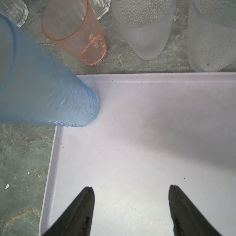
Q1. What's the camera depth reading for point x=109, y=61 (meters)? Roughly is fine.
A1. Approximately 0.24 meters

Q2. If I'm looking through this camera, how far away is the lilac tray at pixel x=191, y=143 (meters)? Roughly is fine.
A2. Approximately 0.17 meters

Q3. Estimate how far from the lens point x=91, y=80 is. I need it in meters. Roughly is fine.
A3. Approximately 0.25 meters

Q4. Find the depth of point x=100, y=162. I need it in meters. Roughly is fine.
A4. Approximately 0.22 meters

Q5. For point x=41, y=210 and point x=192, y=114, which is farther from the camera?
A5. Point x=41, y=210

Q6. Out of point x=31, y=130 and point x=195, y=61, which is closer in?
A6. Point x=195, y=61

